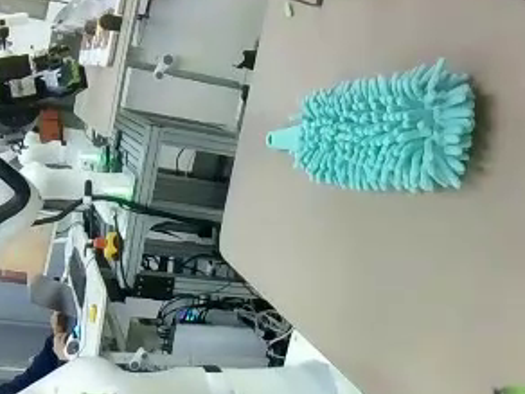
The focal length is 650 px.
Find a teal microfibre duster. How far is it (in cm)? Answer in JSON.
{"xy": [394, 132], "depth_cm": 59.0}
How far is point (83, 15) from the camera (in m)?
2.215
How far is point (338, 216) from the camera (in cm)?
72.3
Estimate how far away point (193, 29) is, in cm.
411.7
